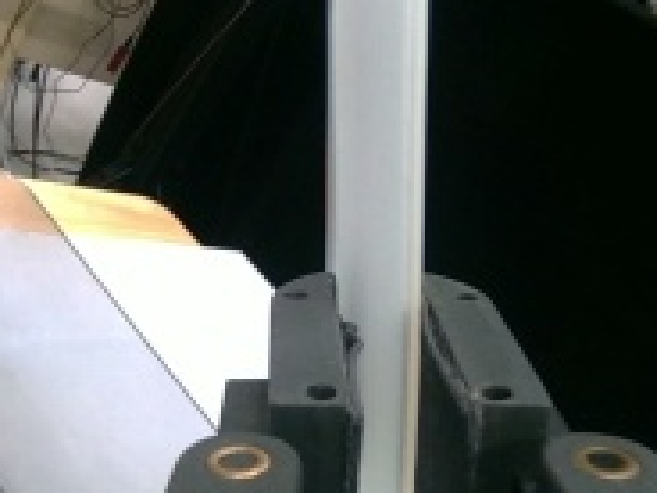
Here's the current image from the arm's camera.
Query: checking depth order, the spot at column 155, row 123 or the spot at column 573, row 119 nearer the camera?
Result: The spot at column 573, row 119 is closer.
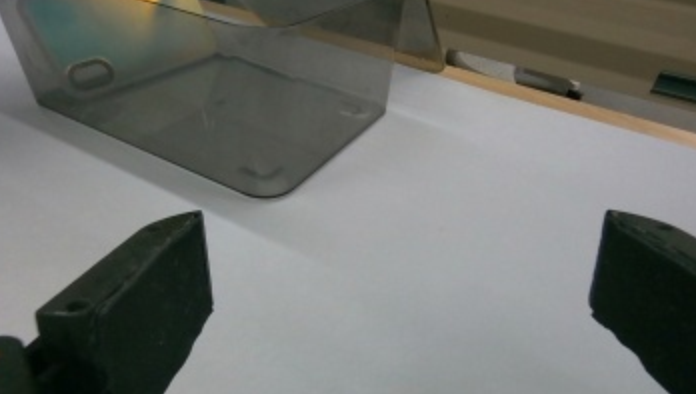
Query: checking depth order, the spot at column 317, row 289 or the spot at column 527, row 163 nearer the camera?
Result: The spot at column 317, row 289 is closer.
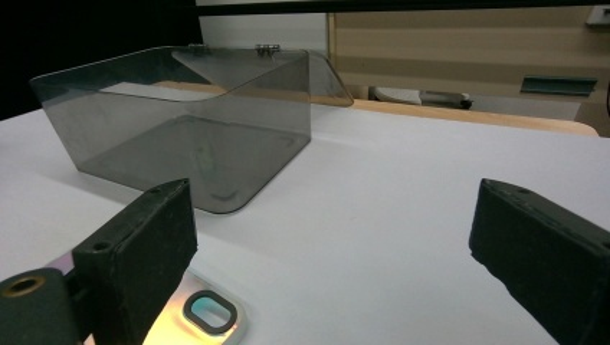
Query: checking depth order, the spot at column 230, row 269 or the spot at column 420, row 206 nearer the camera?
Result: The spot at column 230, row 269 is closer.
